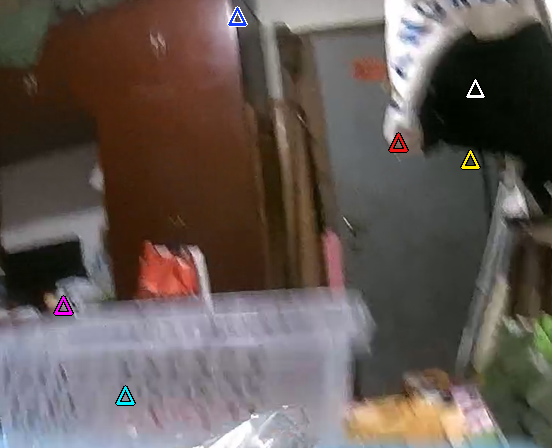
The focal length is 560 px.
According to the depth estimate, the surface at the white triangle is 124cm from the camera.
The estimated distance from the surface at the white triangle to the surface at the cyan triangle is 116cm.
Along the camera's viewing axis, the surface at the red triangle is 128cm out.
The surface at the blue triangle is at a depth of 270cm.
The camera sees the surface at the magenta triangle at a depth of 274cm.
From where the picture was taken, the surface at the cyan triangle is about 32cm away.
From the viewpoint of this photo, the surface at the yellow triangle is 269cm away.
